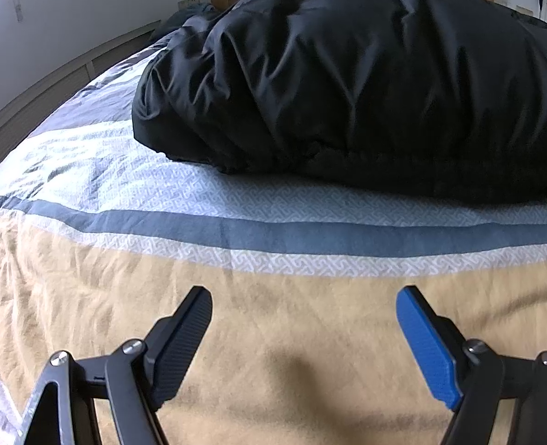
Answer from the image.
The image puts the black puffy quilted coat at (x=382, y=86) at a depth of 14.5 cm.
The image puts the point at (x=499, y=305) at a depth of 12.7 cm.
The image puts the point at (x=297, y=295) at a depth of 16.4 cm.
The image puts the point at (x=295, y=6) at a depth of 16.7 cm.
